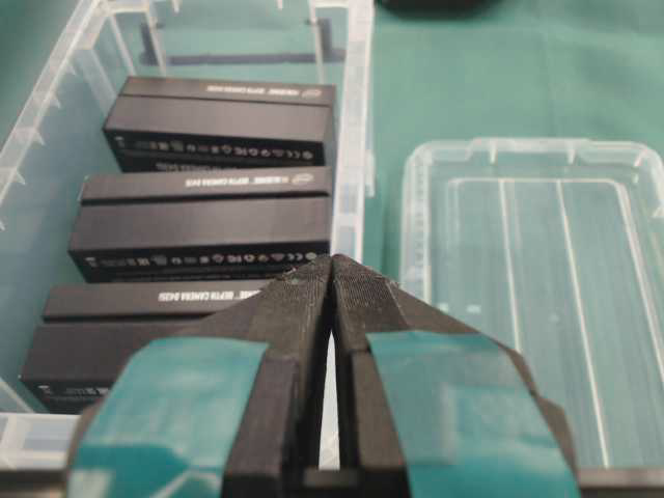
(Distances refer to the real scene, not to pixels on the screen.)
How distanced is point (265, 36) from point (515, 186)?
0.223m

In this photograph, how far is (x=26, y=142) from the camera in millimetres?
339

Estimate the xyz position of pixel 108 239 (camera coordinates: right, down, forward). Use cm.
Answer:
(-11.4, -0.3, 35.5)

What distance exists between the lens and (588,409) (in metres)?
0.401

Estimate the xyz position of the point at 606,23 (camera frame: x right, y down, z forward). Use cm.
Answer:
(28.0, -21.7, 64.4)

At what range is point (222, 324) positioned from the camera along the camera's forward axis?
10.1cm

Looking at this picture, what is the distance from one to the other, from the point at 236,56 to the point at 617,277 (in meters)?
0.308

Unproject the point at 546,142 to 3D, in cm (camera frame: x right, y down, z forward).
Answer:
(18.2, -8.2, 53.0)

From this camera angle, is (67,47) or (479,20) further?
(479,20)

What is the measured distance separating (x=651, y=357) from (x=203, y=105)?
12.83 inches

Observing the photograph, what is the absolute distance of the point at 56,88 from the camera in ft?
1.200

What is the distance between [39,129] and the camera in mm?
349

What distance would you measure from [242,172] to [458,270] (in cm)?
18.1

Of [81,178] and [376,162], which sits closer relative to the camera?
[81,178]

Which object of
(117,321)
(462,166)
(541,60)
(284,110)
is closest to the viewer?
(117,321)

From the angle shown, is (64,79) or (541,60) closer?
(64,79)

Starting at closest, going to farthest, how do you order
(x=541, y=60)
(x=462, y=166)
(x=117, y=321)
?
(x=117, y=321) → (x=462, y=166) → (x=541, y=60)

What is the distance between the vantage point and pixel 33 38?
637 millimetres

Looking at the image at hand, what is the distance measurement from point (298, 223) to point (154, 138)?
119 mm

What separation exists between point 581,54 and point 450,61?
12.2cm

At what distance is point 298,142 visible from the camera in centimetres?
39.3

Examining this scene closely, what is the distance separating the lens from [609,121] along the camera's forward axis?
55.8cm

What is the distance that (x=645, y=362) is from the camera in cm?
41.7
